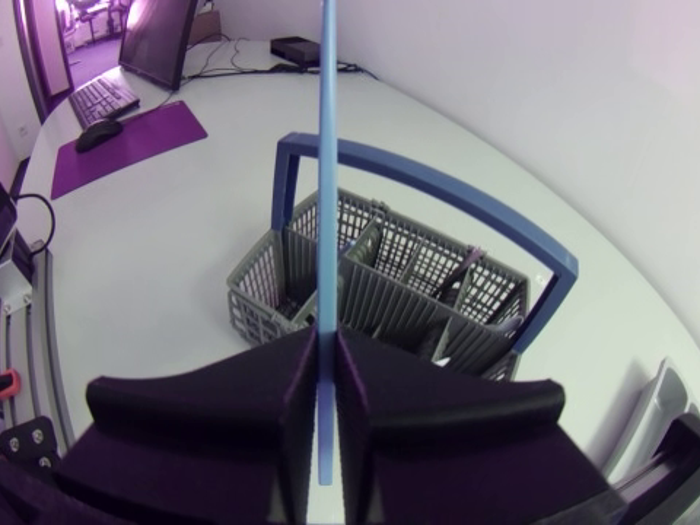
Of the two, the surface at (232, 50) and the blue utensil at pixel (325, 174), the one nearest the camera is the blue utensil at pixel (325, 174).
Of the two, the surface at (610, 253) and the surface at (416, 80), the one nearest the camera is the surface at (610, 253).
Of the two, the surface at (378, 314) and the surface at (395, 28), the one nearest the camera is the surface at (378, 314).
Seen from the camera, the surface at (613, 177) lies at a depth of 48.3 cm.
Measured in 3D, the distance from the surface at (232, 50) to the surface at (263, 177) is 89.4 cm.
